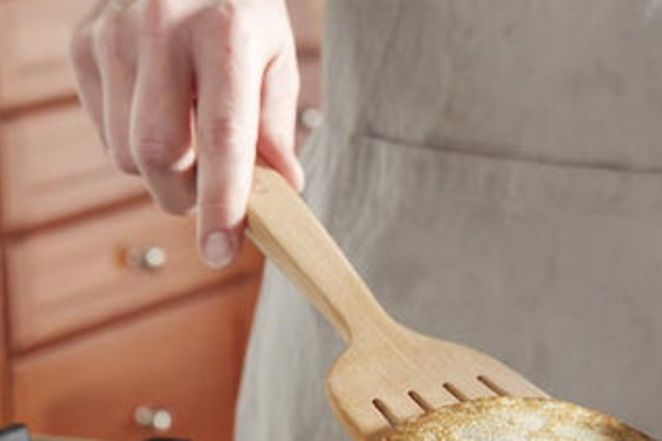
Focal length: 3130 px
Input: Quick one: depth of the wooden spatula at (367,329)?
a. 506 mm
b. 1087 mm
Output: b
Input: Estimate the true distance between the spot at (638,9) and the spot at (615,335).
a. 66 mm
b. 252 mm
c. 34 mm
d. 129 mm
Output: d
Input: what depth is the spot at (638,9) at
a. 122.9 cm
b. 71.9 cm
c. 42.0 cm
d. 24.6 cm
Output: a
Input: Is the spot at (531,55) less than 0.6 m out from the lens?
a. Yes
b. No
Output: b
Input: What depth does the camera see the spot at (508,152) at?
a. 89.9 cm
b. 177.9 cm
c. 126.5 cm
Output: c
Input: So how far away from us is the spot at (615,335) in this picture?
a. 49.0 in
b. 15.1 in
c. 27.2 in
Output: a
